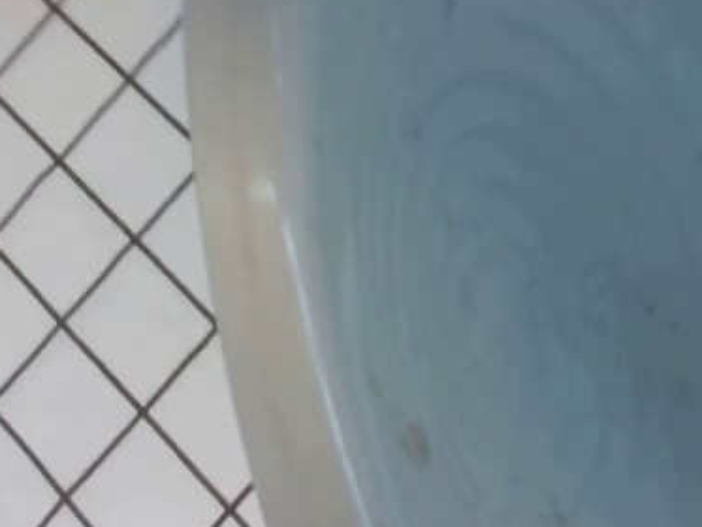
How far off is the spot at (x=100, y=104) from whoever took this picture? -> 46.3 centimetres.
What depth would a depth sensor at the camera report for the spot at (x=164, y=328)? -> 42.9 centimetres.
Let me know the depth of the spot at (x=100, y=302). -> 44.2 centimetres.
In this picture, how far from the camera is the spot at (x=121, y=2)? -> 47.1 centimetres.
